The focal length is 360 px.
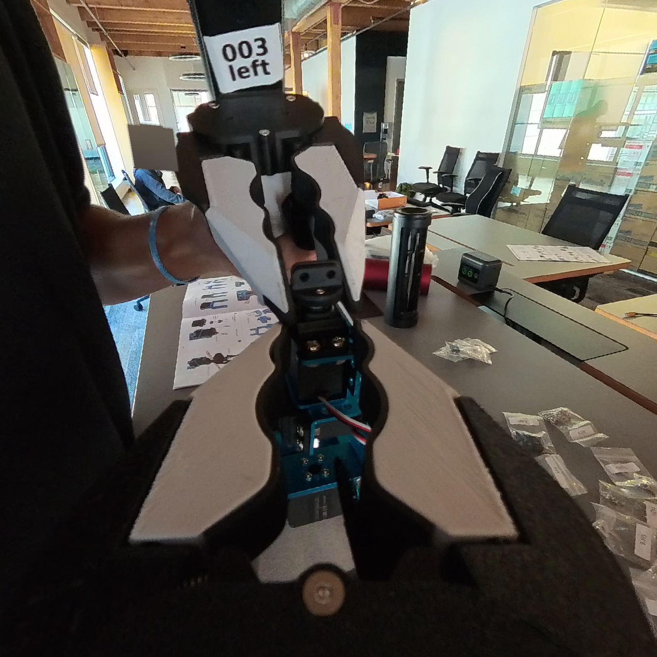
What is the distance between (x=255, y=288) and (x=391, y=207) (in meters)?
3.466

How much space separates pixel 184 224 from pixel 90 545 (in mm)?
253

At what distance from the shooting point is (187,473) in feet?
0.233

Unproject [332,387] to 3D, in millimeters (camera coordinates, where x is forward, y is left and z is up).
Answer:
(149, -1, -25)

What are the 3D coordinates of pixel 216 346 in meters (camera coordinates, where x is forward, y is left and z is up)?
(0.565, 0.176, -0.030)

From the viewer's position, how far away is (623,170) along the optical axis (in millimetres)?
3860

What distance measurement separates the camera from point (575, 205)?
243.2cm

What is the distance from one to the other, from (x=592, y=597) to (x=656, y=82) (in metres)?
5.125

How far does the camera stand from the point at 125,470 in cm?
7.2

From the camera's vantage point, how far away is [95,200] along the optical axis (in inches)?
167.89

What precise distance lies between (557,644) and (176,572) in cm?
5.5

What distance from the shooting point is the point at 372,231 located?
3084 millimetres

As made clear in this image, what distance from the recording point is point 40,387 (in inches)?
7.74

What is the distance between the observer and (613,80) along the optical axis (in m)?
3.892

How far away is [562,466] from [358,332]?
33.4 cm

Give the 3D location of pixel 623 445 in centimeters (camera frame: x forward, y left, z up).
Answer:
(37.2, -30.9, -12.5)

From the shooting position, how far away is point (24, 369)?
0.187m

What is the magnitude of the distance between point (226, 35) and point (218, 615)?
0.238 meters
